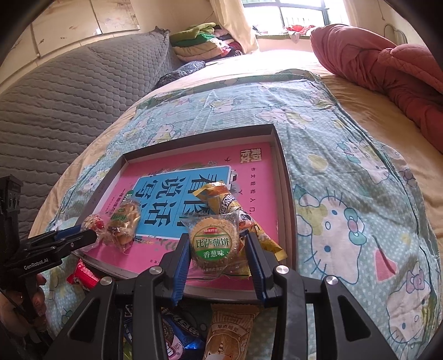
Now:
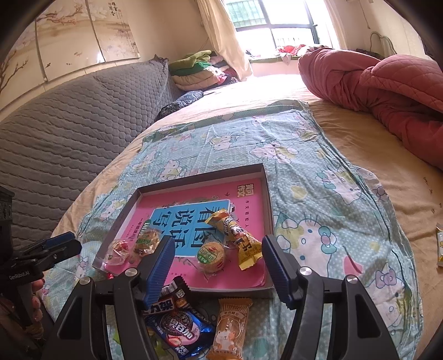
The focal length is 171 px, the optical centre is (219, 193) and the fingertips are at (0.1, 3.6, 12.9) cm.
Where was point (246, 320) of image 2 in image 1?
[249, 336]
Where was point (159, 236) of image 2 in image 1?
[139, 211]
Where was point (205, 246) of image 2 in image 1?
[196, 226]
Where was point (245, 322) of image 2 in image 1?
[247, 340]
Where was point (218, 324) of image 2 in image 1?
[208, 341]
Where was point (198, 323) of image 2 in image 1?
[181, 336]
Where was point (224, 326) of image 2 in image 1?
[216, 346]
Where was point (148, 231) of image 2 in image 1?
[125, 204]
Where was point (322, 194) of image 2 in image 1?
[346, 168]
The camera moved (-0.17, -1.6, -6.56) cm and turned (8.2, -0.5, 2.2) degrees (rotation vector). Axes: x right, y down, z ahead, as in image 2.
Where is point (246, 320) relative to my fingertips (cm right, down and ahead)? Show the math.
Match in image 1: (249, 336)
Lens distortion: too large to triangulate
Depth ≈ 14.0 cm
Right of the camera ≈ 2.8 cm
Down from the camera ≈ 13.1 cm
From the fingertips = (right, down, depth) - fingertips = (2.8, 13.1, 14.0) - (0.1, 3.6, 12.9) = (2.7, 9.5, 1.1) cm
If I closed now, would that point be between the fingertips? no
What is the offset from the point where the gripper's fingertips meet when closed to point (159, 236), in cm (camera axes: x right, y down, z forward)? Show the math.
Match in image 1: (139, 211)
Lens distortion: too large to triangulate
Depth ≈ 26.2 cm
Right of the camera ≈ -9.8 cm
Down from the camera ≈ 7.1 cm
From the fingertips = (right, down, depth) - fingertips = (-9.8, 7.1, 26.2) - (0.1, 3.6, 12.9) = (-9.9, 3.5, 13.3) cm
If I closed now, would that point be between the fingertips? no
